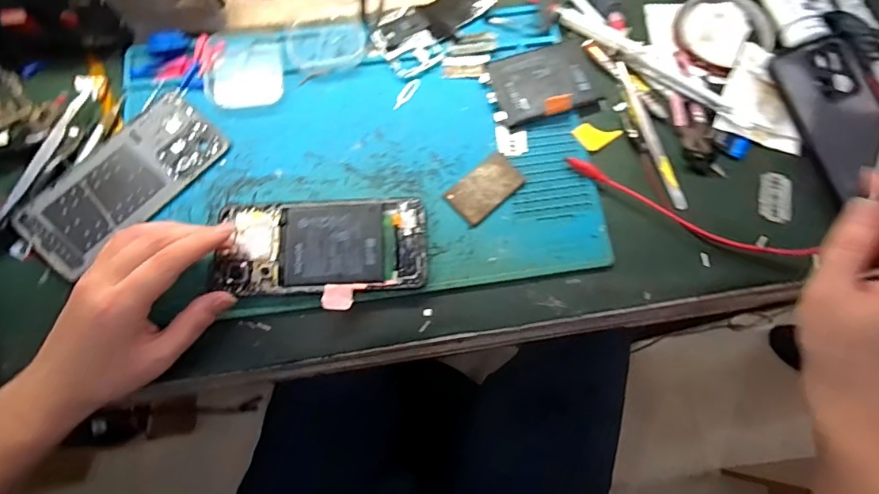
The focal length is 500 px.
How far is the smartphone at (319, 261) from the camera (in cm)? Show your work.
Opposite edges: (213, 261), (428, 253)
True size across the view ≈ 16.3 cm
Apparent size = √((428 − 213)² + (261 − 253)²) = 215 px
Depth = focal length × true size / apparent size = 500 × 16.3 / 215 = 37.9 cm
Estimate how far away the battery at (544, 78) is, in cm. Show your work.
Opposite edges: (494, 97), (593, 67)
True size across the view ≈ 8.8 cm
Apparent size = √((593 − 494)² + (97 − 67)²) = 103 px
Depth = focal length × true size / apparent size = 500 × 8.8 / 103 = 42.7 cm
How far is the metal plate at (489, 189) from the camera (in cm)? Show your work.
Opposite edges: (457, 213), (512, 165)
True size across the view ≈ 5.9 cm
Apparent size = √((512 − 457)² + (213 − 165)²) = 73 px
Depth = focal length × true size / apparent size = 500 × 5.9 / 73 = 40.4 cm
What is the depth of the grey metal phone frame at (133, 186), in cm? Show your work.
Opposite edges: (36, 254), (202, 115)
True size across the view ≈ 17.2 cm
Apparent size = √((202 − 36)² + (254 − 115)²) = 217 px
Depth = focal length × true size / apparent size = 500 × 17.2 / 217 = 39.6 cm
